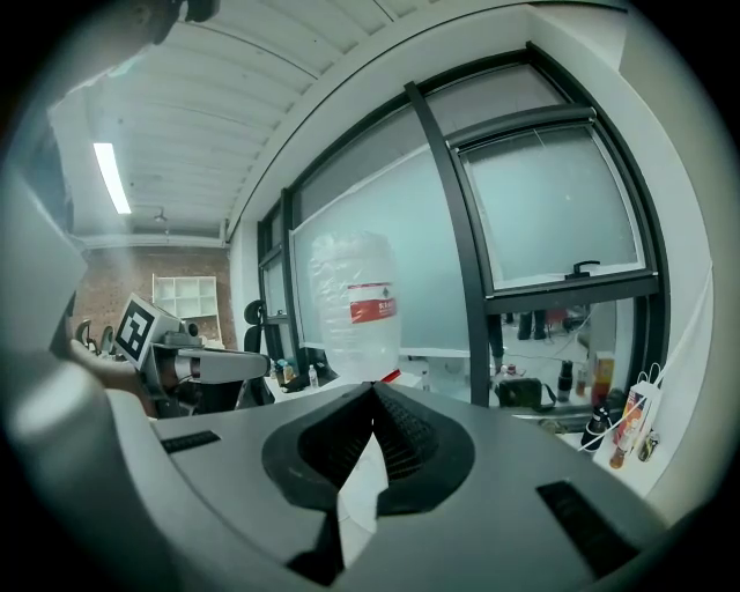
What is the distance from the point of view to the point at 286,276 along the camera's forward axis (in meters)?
1.74

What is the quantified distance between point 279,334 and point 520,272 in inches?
111.19

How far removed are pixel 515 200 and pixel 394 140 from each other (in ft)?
2.99

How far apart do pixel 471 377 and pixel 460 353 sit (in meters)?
0.14

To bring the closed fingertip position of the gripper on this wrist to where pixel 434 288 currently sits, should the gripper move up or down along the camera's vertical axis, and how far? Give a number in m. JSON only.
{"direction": "up", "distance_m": 0.092}

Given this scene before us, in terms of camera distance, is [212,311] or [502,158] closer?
[502,158]

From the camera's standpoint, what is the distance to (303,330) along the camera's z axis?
175.0cm

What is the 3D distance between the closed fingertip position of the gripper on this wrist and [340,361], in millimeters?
409

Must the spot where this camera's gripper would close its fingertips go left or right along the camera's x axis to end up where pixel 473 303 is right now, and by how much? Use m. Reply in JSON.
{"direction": "right", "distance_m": 0.448}

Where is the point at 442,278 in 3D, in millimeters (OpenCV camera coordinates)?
(359, -92, 872)

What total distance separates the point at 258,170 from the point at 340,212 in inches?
51.52

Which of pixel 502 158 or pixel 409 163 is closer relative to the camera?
pixel 502 158

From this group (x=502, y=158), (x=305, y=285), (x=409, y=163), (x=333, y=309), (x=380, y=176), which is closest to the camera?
(x=333, y=309)

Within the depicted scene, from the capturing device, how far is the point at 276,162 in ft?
4.48

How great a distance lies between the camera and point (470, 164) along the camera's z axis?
724 mm

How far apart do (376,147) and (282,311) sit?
6.542 ft

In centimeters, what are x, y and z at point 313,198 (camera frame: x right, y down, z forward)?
(-59.4, -97.7, 156.8)

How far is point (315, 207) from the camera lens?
155.7 cm

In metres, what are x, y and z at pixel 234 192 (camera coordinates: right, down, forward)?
(-1.968, -1.463, 1.872)

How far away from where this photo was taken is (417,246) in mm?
941

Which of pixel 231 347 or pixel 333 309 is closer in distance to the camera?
pixel 333 309

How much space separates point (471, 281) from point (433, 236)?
32.7 cm

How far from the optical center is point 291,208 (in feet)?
5.95

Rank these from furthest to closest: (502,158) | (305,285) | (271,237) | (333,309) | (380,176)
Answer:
(271,237) > (305,285) > (380,176) > (502,158) > (333,309)

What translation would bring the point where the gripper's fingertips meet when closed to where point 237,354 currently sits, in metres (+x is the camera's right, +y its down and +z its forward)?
(-0.137, 0.009, 0.047)

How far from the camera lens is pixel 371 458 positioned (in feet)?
1.19

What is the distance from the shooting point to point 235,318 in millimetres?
2576
